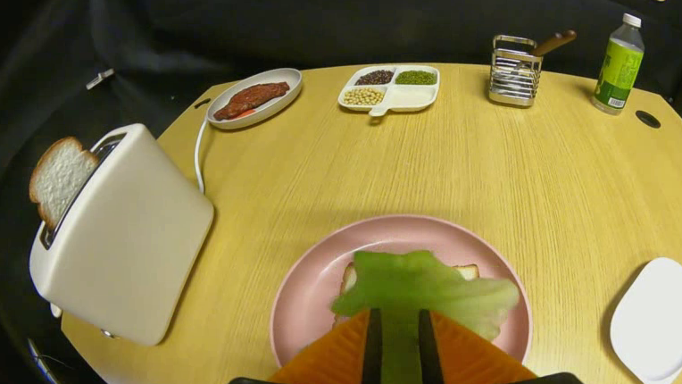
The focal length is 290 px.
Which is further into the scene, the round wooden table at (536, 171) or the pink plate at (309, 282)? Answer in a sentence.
Comparing the round wooden table at (536, 171) with the pink plate at (309, 282), the object at greater depth is the round wooden table.
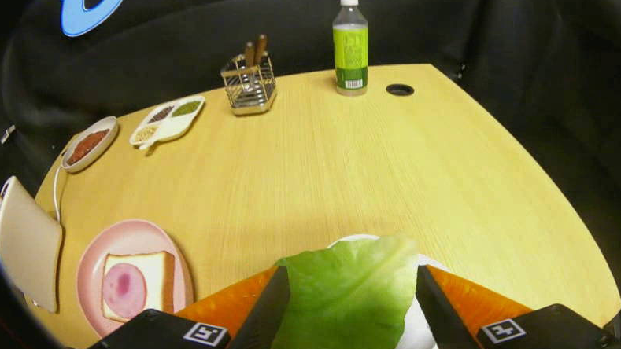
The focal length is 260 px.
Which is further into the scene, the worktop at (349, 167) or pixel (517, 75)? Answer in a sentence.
Comparing the worktop at (349, 167) with pixel (517, 75), the object at greater depth is pixel (517, 75).
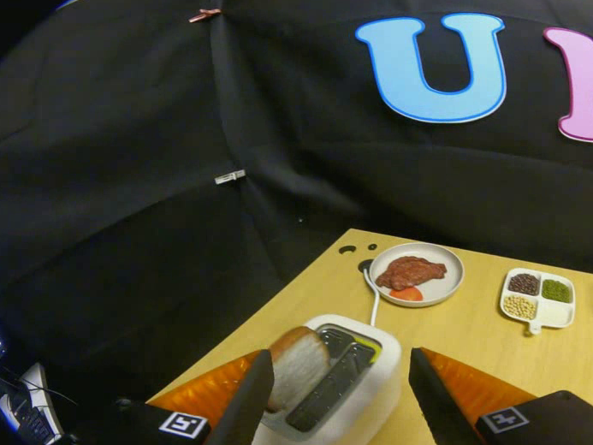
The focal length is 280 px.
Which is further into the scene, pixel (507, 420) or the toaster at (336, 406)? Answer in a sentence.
Comparing pixel (507, 420) with the toaster at (336, 406), the object at greater depth is the toaster at (336, 406).
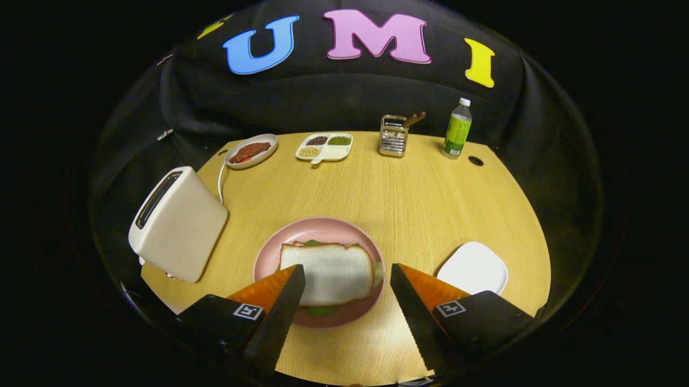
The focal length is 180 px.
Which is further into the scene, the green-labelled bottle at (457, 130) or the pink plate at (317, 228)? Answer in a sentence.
Comparing the green-labelled bottle at (457, 130) with the pink plate at (317, 228), the object at greater depth is the green-labelled bottle.
